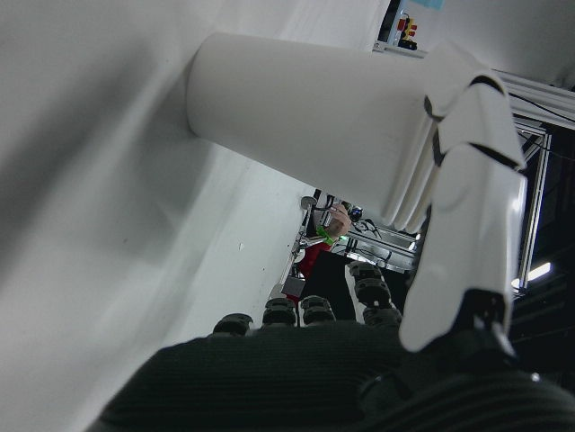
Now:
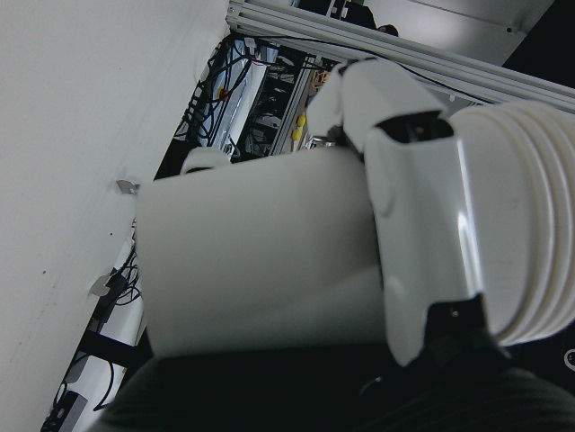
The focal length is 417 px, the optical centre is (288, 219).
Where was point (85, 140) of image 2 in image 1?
hidden
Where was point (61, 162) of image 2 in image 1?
hidden
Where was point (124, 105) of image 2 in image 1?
hidden
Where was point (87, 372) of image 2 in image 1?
hidden
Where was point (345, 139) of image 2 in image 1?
on the gripper
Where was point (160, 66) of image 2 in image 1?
hidden
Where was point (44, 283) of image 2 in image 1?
[260, 280]
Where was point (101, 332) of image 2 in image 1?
hidden
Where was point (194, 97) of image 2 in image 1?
hidden
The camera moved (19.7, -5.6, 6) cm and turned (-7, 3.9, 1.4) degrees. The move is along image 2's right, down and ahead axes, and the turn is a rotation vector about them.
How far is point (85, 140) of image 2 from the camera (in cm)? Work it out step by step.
Match in image 1: hidden, so can't triangulate
Depth by eye ≈ 44.3 cm
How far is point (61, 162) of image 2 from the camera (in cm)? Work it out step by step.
Match in image 1: hidden, so can't triangulate
Depth by eye ≈ 41.6 cm
